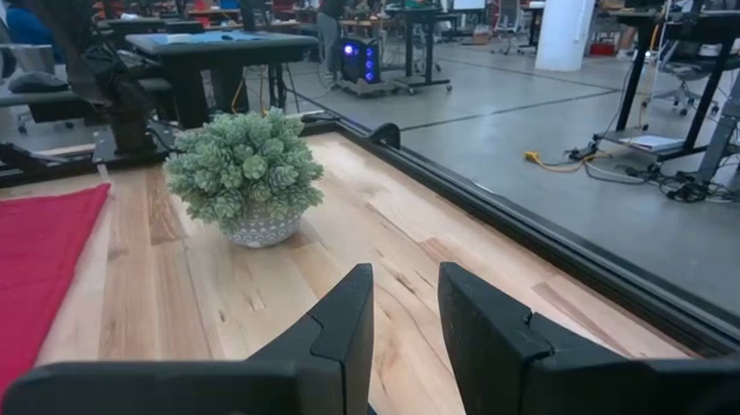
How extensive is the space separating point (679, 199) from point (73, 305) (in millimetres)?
2867

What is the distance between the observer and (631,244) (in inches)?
75.27

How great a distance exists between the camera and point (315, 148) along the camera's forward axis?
2.365 ft

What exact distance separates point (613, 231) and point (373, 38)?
10.511 feet

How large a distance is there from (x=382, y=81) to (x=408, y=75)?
42.1cm

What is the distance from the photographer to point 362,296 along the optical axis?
83 mm

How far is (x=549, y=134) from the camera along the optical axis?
3.345 m

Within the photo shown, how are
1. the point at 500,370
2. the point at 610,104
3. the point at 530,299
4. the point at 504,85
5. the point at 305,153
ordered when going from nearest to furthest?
the point at 500,370
the point at 530,299
the point at 305,153
the point at 610,104
the point at 504,85

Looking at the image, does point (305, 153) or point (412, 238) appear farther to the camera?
point (412, 238)

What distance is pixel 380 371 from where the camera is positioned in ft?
0.940

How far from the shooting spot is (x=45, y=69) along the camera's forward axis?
3.423 feet

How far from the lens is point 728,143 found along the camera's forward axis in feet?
7.351

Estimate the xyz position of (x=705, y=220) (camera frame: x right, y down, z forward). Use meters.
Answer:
(1.796, 0.068, 2.096)

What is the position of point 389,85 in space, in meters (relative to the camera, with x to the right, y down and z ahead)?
(0.221, -1.405, 4.534)

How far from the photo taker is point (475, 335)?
0.077 meters

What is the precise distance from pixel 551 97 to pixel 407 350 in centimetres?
474.6

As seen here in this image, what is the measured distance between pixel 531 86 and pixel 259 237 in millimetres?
5023

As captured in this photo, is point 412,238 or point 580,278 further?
point 412,238

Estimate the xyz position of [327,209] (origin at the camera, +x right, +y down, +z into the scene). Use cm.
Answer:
(-5.5, 0.2, 50.9)

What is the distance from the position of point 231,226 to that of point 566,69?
5.862 meters

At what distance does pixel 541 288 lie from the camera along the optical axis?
1.216 feet

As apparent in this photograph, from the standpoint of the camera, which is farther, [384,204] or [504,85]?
[504,85]

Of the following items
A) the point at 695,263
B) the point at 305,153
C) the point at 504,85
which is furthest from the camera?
the point at 504,85
